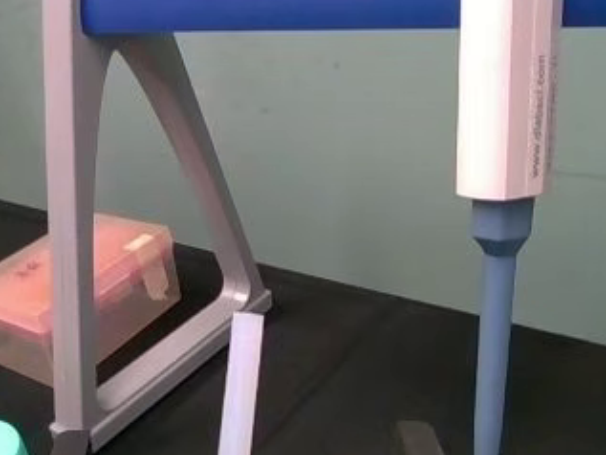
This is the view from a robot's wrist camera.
Input: The point at 215,205 or the point at 253,146: which one is nearer the camera?
A: the point at 253,146
B: the point at 215,205
Output: B
Input: What distance separates the point at 215,205 from the point at 259,150?
A: 43.3 cm
B: 25.5 cm
Output: A
Input: How far away from the viewer does the point at 201,241 sit?
A: 99.8 cm
B: 413.7 cm
C: 203.2 cm
Output: A
Input: What depth does the camera see the point at 438,111 at?
A: 71.4 cm
B: 46.6 cm
C: 30.4 cm
Output: A
Input: From the viewpoint of this shot, is the point at 259,150 under 44 cm away?
A: Yes
B: No
Output: B
